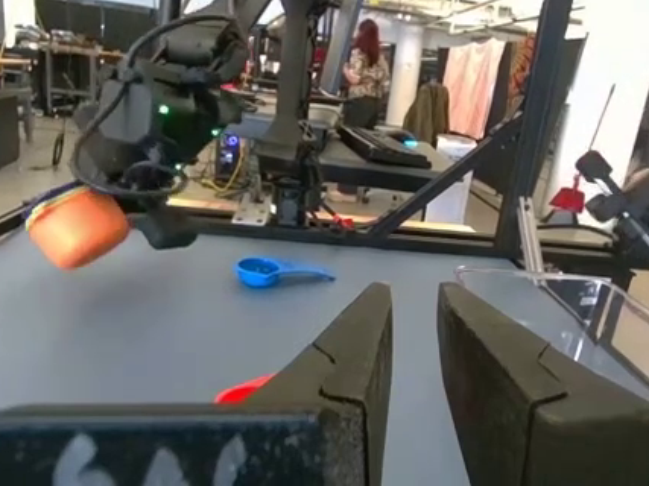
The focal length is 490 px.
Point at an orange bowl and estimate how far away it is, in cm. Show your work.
Position in the image: (78, 225)
Edge pixels: (59, 196), (95, 258)
Size in the image = sqrt((95 - 59)^2 + (258 - 196)^2) = 72 px
Real size: about 6.5 cm
Depth = focal length * real size / size in the image = 490 * 6.5 / 72 = 44.2 cm
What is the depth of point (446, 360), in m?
0.10
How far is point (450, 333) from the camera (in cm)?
9.1
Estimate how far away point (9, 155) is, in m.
3.93
